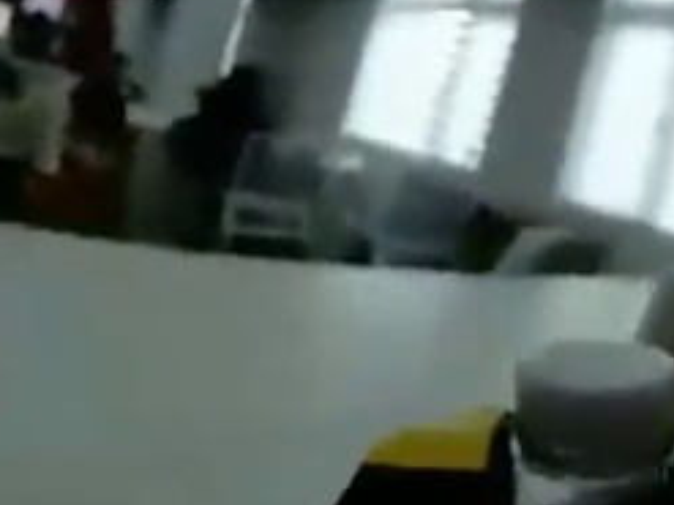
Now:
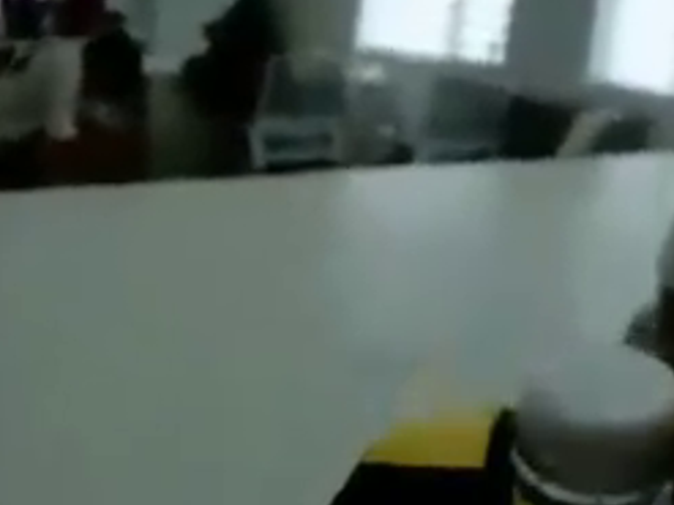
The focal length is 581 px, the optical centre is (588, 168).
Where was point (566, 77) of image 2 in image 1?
[535, 192]
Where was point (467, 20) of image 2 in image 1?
[451, 123]
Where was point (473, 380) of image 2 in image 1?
[304, 466]
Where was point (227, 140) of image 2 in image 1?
[203, 204]
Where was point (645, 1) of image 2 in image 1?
[618, 123]
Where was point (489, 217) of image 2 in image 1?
[394, 326]
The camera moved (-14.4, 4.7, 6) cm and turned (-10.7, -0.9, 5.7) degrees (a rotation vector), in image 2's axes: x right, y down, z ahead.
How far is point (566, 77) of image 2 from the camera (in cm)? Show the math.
Same point in image 1: (535, 192)
Lens distortion: small
With the camera's turn undone = (535, 192) rotated by (10.7, 0.9, -5.7) degrees = (541, 88)
Disparity in x = 541 − 566 = -25 px
Pixels from centre = 541 − 588 = -47 px
Depth = (focal length × move right − pixels from centre × move ahead) ÷ disparity = (581 × (-14.4) − (-47) × 6) ÷ (-25) = (-8366.4 − (-282)) ÷ (-25) = -8084.4 ÷ (-25) = 323.4 cm
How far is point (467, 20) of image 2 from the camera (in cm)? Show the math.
Same point in image 1: (451, 123)
Lens distortion: small
With the camera's turn undone = (451, 123) rotated by (10.7, 0.9, -5.7) degrees = (447, 25)
Disparity in x = 447 − 467 = -20 px
Pixels from centre = 447 − 588 = -141 px
Depth = (focal length × move right − pixels from centre × move ahead) ÷ disparity = (581 × (-14.4) − (-141) × 6) ÷ (-20) = (-8366.4 − (-846)) ÷ (-20) = -7520.4 ÷ (-20) = 376.0 cm
